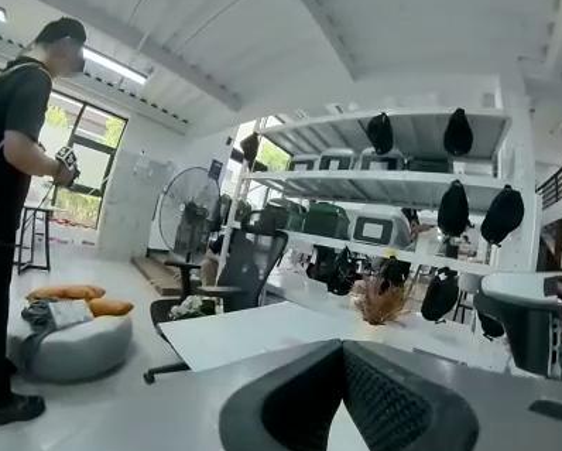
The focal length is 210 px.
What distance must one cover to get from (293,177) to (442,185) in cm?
95.1

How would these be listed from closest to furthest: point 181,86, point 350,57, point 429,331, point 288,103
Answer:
point 429,331 → point 350,57 → point 288,103 → point 181,86

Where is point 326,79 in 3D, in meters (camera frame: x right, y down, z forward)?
(0.435, -1.645, 2.131)

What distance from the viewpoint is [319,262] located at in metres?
2.12

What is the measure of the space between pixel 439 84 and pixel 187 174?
2.37 m

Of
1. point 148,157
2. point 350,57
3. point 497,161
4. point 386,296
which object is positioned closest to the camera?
point 386,296

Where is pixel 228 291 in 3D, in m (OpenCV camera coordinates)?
(-0.239, 0.286, 0.930)

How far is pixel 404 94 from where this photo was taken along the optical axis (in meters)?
1.60

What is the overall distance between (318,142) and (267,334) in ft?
5.28

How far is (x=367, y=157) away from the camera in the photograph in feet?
4.14

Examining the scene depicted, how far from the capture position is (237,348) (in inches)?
21.61

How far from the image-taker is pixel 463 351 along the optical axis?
0.65 metres

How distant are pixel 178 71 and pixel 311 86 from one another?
1688 millimetres

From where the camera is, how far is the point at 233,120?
130.44 inches

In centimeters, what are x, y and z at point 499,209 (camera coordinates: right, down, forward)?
(87.1, -8.2, 58.5)

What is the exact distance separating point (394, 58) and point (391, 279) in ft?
6.78

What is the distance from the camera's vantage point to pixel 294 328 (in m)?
0.74

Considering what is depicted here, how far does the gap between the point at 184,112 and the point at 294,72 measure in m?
2.50

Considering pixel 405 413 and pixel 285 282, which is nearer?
pixel 405 413

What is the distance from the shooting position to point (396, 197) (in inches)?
54.70

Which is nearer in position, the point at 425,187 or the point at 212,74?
the point at 425,187

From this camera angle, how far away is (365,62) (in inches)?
69.73

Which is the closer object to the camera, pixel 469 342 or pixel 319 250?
pixel 469 342
